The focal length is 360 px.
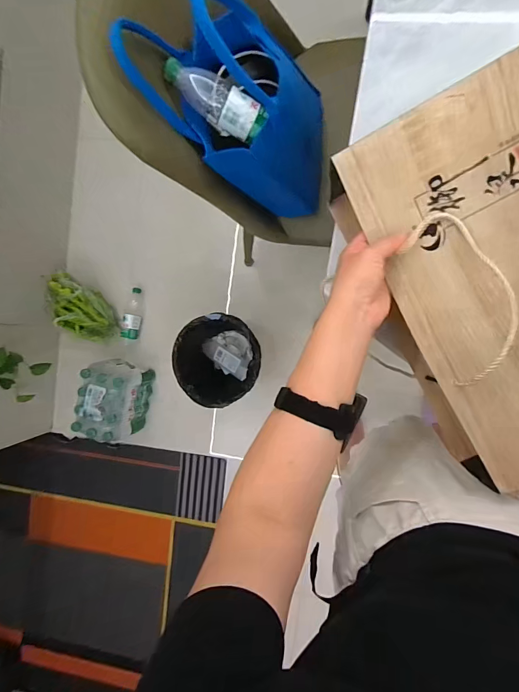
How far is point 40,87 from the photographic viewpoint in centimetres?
127.2

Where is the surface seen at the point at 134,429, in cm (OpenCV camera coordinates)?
(-43.1, 29.1, 121.4)

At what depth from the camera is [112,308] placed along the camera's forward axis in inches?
51.19

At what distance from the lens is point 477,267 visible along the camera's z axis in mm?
385

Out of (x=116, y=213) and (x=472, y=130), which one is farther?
(x=116, y=213)

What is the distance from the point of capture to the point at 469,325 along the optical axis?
1.278 feet

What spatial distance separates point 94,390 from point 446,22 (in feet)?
3.797

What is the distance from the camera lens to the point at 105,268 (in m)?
1.336

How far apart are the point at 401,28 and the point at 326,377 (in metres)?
0.488

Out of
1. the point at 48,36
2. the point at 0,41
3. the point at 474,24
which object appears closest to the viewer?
the point at 474,24

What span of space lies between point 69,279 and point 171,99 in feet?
2.758

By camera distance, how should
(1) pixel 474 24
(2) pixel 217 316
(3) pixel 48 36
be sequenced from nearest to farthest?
(1) pixel 474 24 → (2) pixel 217 316 → (3) pixel 48 36

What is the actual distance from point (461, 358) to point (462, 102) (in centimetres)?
26.0

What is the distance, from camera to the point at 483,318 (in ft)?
1.266

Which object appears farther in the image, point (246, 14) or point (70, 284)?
point (70, 284)

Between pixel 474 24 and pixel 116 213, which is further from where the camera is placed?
pixel 116 213

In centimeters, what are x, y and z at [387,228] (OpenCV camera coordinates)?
(13.9, -12.7, 39.4)

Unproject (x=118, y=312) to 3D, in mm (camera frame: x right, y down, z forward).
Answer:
(-516, -121, 1305)

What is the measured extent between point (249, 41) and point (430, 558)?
690 mm

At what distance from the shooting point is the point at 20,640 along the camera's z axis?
4.203 ft

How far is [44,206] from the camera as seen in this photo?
1.335m

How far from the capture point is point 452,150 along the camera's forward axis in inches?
14.88

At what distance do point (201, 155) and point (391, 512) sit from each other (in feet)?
1.980
